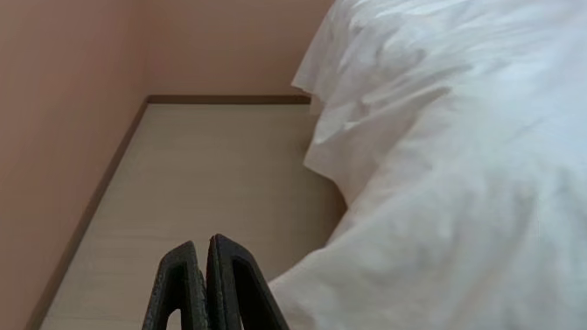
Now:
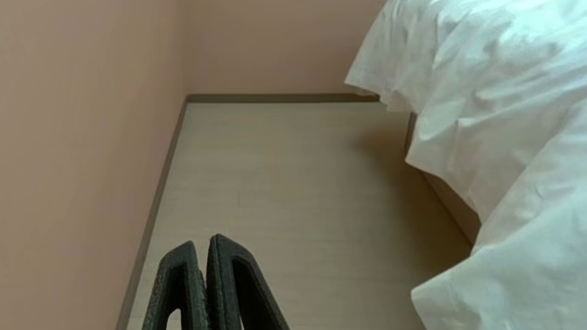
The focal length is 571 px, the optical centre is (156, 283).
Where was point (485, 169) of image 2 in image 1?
[355, 173]
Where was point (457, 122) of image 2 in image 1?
[343, 126]
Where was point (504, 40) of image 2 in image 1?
[387, 46]
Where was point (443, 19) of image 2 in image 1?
[353, 24]
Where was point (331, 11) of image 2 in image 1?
[287, 13]
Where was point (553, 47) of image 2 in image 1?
[421, 54]
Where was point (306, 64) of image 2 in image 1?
[264, 66]
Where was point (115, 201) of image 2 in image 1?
[22, 203]
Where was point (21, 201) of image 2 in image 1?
out of view
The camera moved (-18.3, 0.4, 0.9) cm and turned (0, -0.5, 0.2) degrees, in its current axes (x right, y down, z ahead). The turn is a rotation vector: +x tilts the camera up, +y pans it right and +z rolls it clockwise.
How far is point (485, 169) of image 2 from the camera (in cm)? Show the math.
In image 1: (355, 173)
Lens distortion: small
Corrected for the turn = (355, 173) rotated by (0, 0.5, -0.2) degrees = (360, 172)
Disparity in x = 360 - 485 = -125 px
Pixels from centre = 360 - 156 = 204 px
Depth = (focal length * move right - pixels from centre * move ahead) / disparity = (571 * (-18.3) - 204 * 0.9) / (-125) = (-10449.3 - 183.6) / (-125) = -10632.9 / (-125) = 85.1 cm
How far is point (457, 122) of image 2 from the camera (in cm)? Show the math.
In image 1: (343, 126)
Lens distortion: small
Corrected for the turn = (343, 126) rotated by (0, 0.5, -0.2) degrees = (348, 125)
Disparity in x = 348 - 457 = -109 px
Pixels from centre = 348 - 156 = 192 px
Depth = (focal length * move right - pixels from centre * move ahead) / disparity = (571 * (-18.3) - 192 * 0.9) / (-109) = (-10449.3 - 172.8) / (-109) = -10622.1 / (-109) = 97.5 cm
